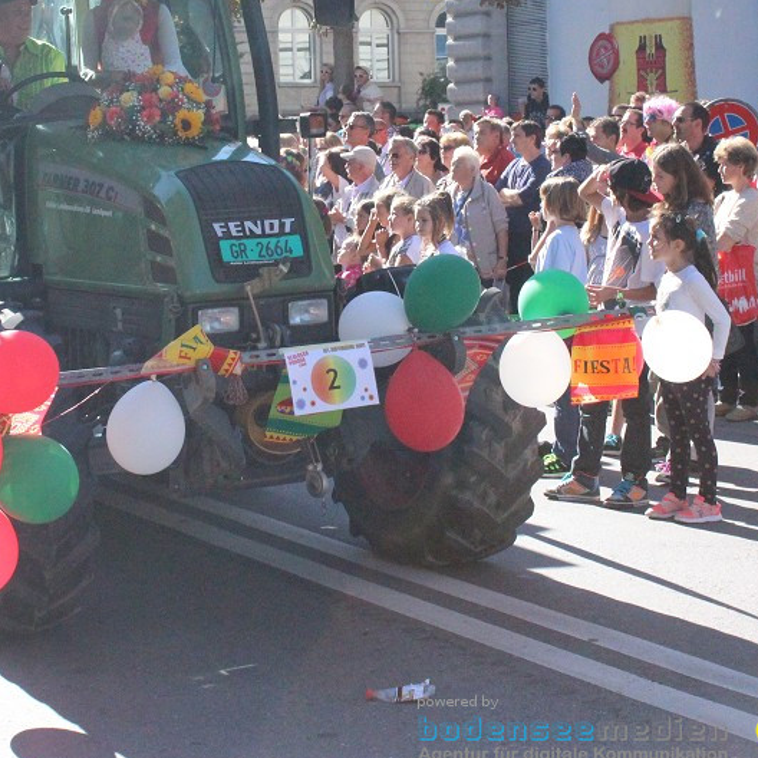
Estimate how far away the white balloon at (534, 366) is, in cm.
639.5
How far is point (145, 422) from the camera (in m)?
5.730
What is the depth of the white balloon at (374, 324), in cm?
645.3
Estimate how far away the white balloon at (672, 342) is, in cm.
662.1
